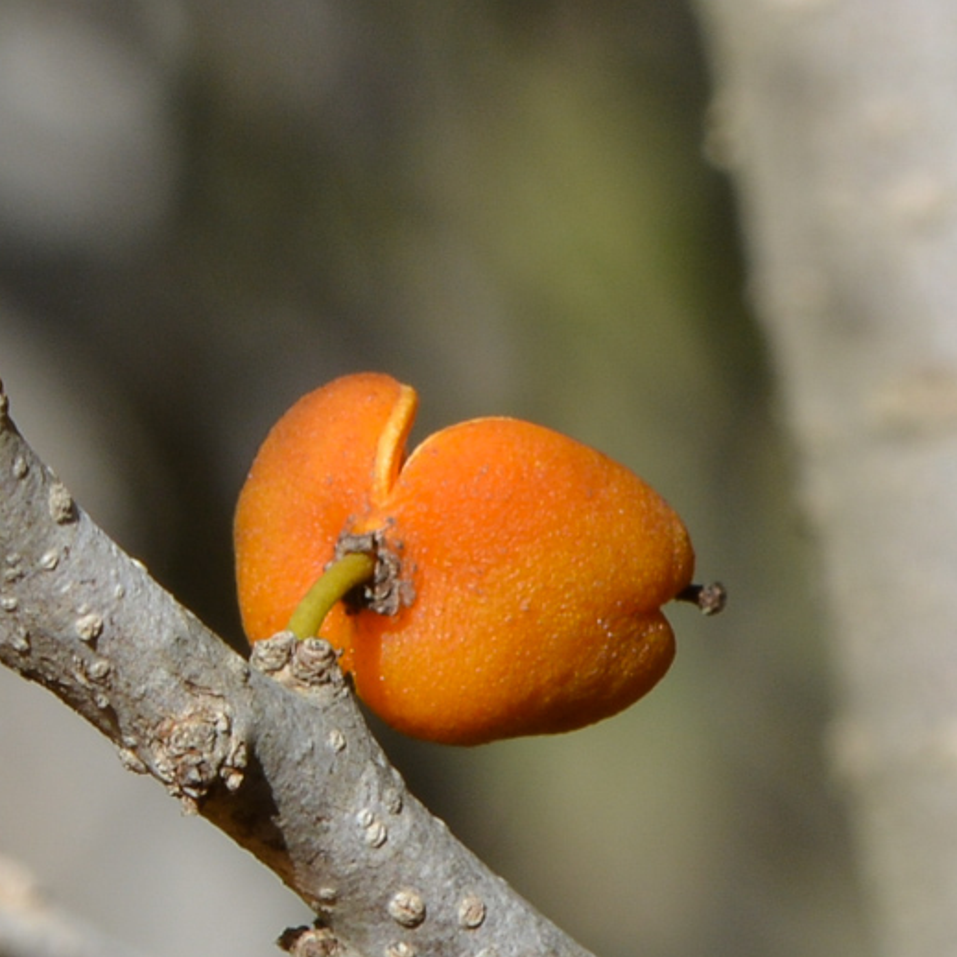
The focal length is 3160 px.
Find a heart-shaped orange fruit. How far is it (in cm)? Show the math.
Location: (461, 565)
Edges: (246, 482), (668, 646)
Apparent size = √((668 − 246)² + (646 − 482)²) = 453 px
Physical size ≈ 1.5 cm
Distance = focal length × physical size ÷ apparent size = 3160 × 1.5 ÷ 453 = 10.5 cm
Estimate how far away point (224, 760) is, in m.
0.094
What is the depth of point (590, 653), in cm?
10.5
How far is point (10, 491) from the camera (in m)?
0.095
